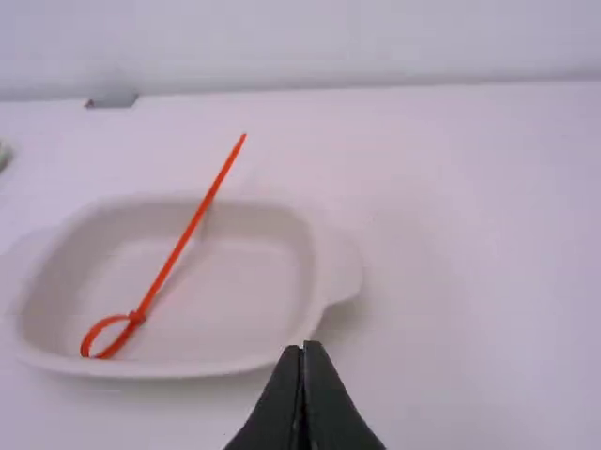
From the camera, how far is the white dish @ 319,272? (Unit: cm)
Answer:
About 23.3 centimetres.
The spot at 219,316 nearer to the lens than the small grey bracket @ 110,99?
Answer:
yes
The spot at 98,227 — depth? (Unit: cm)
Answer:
The depth is 28.0 centimetres.
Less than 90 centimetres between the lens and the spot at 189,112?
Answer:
yes
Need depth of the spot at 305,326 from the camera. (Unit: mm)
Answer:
Looks like 208 millimetres.
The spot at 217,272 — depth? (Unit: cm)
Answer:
Looks like 28.2 centimetres.
